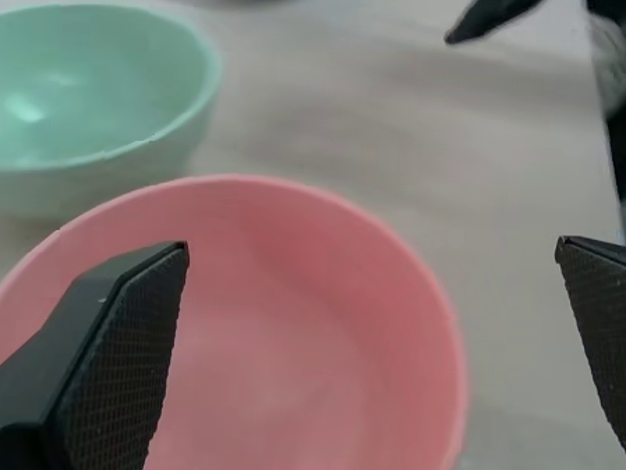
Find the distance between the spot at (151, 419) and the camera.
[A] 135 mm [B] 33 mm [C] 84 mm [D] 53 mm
[C]
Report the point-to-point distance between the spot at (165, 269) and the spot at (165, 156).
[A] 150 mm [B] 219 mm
[A]
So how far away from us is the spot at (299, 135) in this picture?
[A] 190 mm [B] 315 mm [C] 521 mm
[B]
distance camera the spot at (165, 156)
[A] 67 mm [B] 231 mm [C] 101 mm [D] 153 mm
[B]
